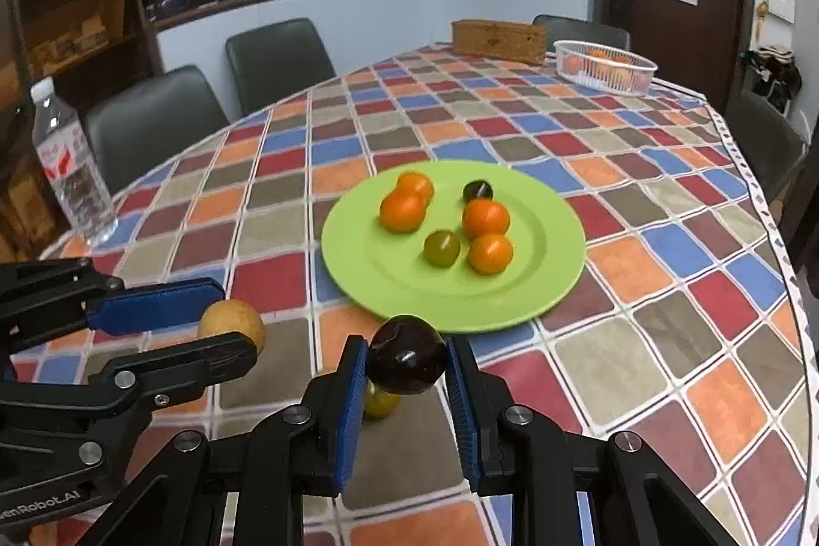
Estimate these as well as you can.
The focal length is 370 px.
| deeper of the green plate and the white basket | the white basket |
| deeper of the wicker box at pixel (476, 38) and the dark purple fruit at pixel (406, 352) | the wicker box |
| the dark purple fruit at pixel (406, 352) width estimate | 2.5 centimeters |
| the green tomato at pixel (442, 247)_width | 2.8 centimeters |
